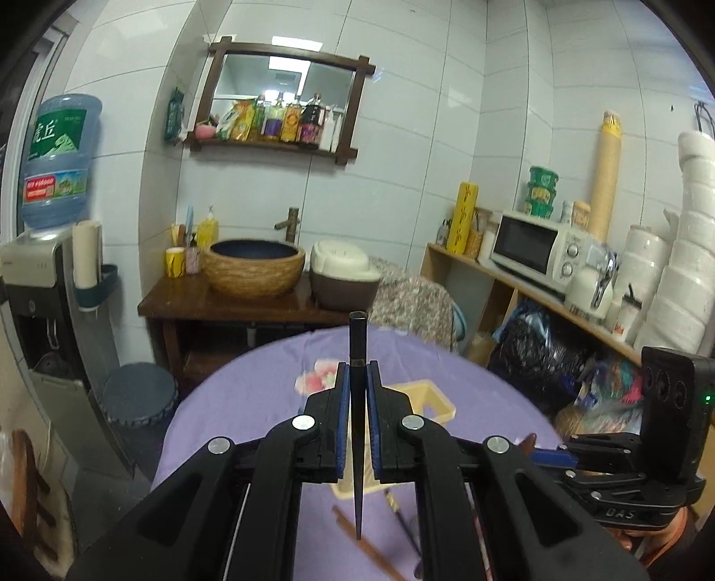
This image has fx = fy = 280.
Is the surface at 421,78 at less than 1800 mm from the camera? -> yes
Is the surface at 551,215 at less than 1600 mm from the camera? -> yes
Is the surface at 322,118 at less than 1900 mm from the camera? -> yes
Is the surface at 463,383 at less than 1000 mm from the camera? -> yes
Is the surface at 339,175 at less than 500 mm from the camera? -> no
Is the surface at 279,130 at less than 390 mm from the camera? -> no
